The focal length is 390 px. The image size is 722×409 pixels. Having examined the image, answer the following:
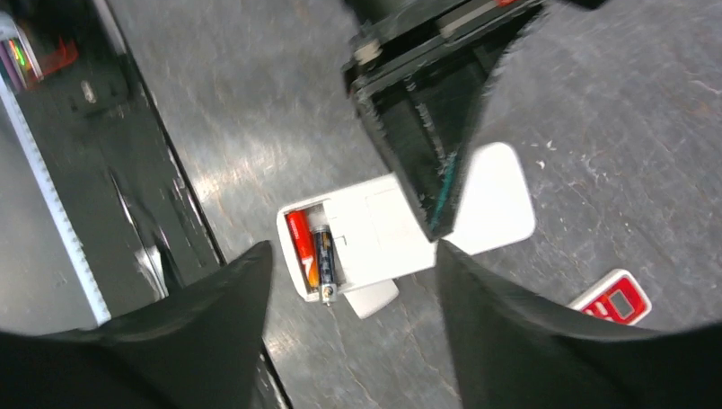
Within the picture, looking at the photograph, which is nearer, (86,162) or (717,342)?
(717,342)

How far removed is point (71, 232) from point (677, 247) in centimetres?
64.7

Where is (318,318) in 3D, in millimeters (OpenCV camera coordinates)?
(-43, 116, 394)

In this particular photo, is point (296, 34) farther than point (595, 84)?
No

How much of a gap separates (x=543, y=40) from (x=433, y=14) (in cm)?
34.3

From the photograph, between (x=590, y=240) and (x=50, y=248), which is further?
(x=590, y=240)

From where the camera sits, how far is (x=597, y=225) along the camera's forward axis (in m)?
0.432

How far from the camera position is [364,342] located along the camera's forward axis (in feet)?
1.299

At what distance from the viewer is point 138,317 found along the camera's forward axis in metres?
0.076

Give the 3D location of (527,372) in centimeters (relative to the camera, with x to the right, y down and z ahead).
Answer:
(3.0, 3.0, 6.9)

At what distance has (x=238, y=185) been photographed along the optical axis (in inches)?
15.68

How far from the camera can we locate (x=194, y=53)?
0.407m

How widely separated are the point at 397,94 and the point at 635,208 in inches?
15.37

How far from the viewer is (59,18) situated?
389 mm

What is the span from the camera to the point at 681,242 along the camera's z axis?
440mm

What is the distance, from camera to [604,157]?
1.444 ft

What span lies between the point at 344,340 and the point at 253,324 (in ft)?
0.965

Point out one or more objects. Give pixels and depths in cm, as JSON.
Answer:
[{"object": "opened remote", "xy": [400, 230], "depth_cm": 20.4}]
